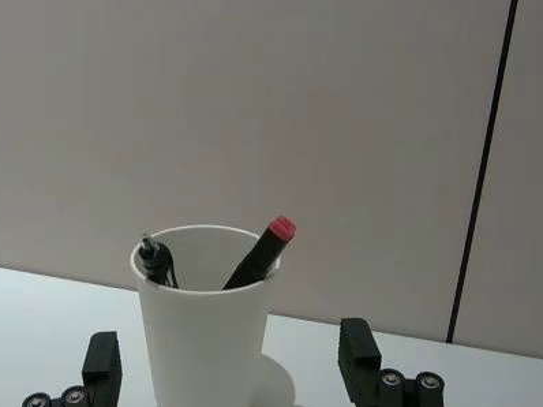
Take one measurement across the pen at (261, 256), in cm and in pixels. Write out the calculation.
Physical size ~ 4.3 cm
Endpoints: (240, 285), (289, 220)
Apparent size = sqrt((289 - 240)**2 + (285 - 220)**2) = 81 px
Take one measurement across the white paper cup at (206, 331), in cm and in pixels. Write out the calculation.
Physical size ~ 6.5 cm
Endpoints: (146, 331), (263, 331)
Apparent size = 263 - 146 = 117 px
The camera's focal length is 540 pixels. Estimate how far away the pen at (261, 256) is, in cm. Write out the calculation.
Distance = focal length * physical size / apparent size = 540 * 4.3 / 81 = 28.7 cm
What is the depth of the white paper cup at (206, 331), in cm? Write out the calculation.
Distance = focal length * physical size / apparent size = 540 * 6.5 / 117 = 30.0 cm
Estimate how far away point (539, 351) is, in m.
0.392
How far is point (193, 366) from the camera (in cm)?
28.7
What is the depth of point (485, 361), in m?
0.376
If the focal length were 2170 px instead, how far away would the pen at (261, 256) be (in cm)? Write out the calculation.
Distance = focal length * physical size / apparent size = 2170 * 4.3 / 81 = 115.2 cm
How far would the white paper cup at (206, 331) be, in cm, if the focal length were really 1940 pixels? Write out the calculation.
Distance = focal length * physical size / apparent size = 1940 * 6.5 / 117 = 107.8 cm
